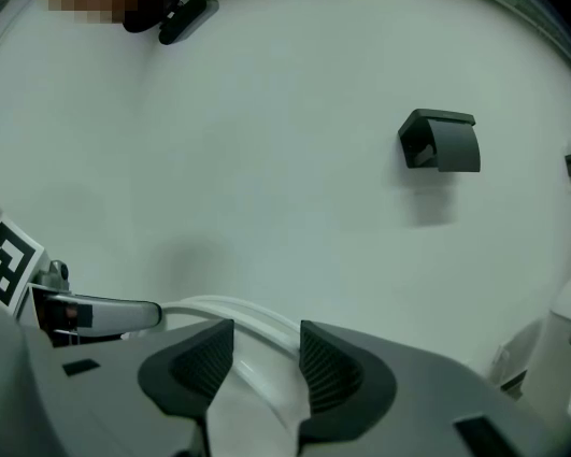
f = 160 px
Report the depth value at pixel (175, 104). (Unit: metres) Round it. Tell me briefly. In this image, the depth of pixel (175, 104) is roughly 0.50 m.
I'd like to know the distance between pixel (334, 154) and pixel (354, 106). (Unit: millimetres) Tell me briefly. The distance from pixel (334, 154) to pixel (354, 106) is 151 mm.
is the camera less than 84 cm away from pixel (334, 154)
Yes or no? yes
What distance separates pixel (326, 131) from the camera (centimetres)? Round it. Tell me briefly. From the lens, pixel (326, 131) is about 38 cm away.
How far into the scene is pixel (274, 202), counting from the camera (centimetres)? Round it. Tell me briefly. The z-distance from the camera to pixel (274, 202) is 41 cm.
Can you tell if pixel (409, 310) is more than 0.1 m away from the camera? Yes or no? yes
